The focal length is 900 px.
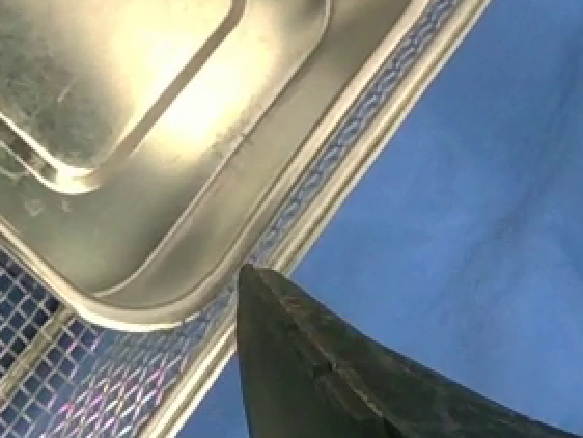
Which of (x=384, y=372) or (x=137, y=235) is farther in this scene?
(x=137, y=235)

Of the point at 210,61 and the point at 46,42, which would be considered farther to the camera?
the point at 210,61

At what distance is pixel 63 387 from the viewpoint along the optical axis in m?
0.239

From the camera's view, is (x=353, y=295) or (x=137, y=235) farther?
(x=353, y=295)

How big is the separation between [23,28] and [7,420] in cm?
11.0

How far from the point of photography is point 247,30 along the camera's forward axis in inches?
11.14

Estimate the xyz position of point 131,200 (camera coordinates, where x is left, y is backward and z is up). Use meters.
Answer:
(0.046, -0.257, 0.005)

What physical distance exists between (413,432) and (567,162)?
11.18 inches

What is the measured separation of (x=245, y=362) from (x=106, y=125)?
0.432ft

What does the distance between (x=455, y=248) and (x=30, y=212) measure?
148 millimetres

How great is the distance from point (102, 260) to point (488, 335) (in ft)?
0.457

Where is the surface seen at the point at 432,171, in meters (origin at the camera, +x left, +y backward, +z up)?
(-0.045, -0.320, 0.017)

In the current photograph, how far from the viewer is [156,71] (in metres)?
0.265

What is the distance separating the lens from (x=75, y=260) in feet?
0.808

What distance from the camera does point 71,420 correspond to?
0.716 feet

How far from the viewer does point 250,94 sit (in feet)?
0.921

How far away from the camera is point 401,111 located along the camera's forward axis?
0.770 ft

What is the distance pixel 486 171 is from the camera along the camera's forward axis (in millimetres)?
331

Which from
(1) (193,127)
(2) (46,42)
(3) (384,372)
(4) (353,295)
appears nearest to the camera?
(3) (384,372)

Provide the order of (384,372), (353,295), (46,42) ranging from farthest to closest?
(353,295), (46,42), (384,372)

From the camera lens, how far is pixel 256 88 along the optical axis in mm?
282

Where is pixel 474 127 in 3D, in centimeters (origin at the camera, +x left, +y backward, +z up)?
(-6.1, -33.1, 3.2)

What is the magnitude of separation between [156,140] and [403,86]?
0.073 metres
